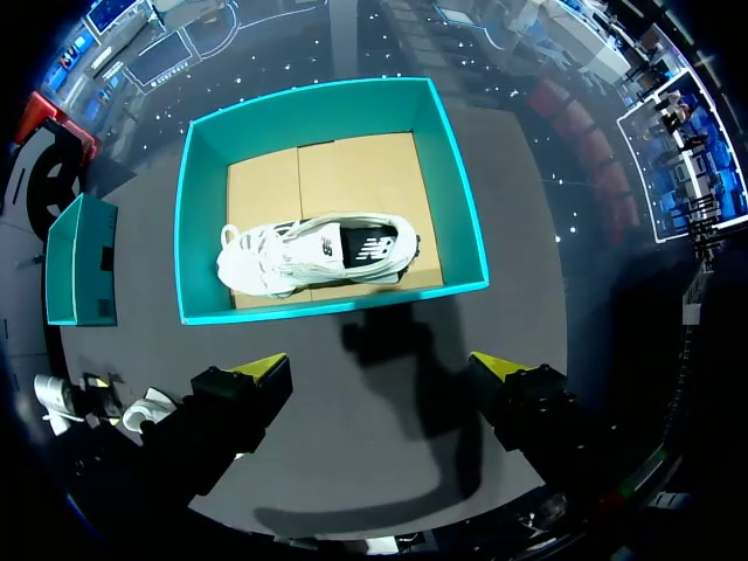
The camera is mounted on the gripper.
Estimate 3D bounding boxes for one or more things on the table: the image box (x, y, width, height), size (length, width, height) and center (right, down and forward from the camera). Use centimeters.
1. teal box: [174, 78, 315, 247]; [38.0, 31.1, 13.6]; [-8.6, -11.5, 31.9] cm

